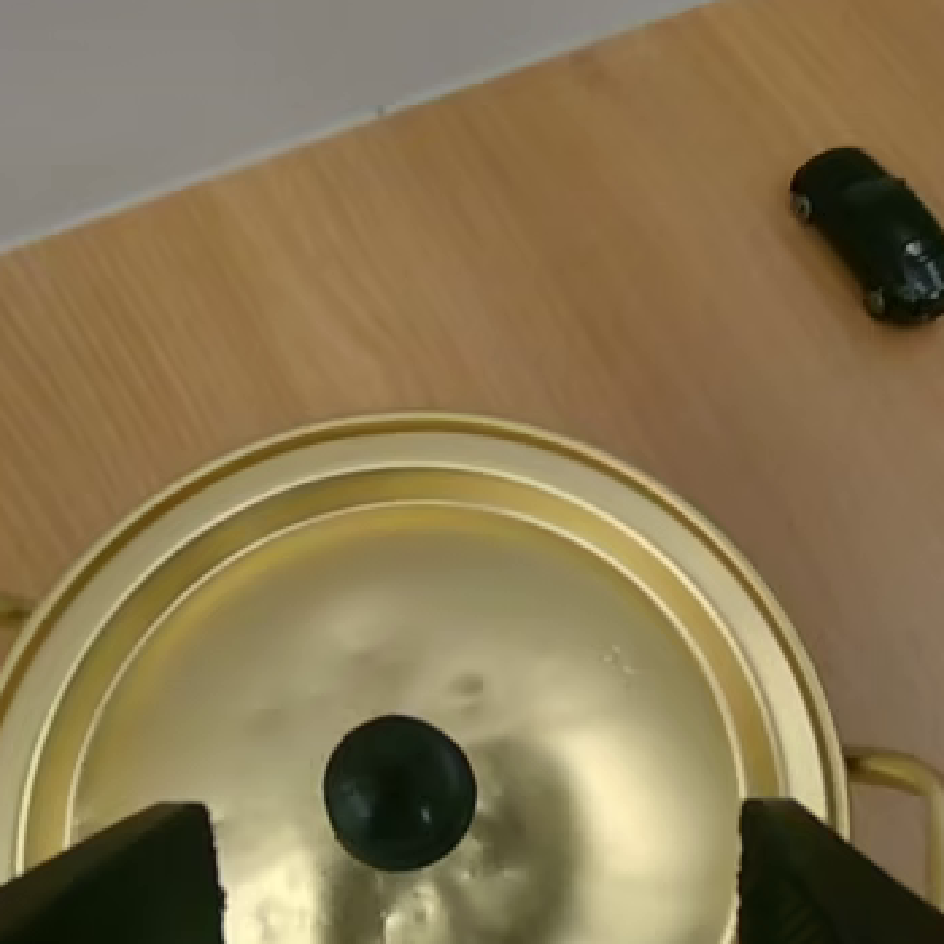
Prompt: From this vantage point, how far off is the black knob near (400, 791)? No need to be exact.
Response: Roughly 0.18 m from the viewpoint.

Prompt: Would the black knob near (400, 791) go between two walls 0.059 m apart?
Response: Yes

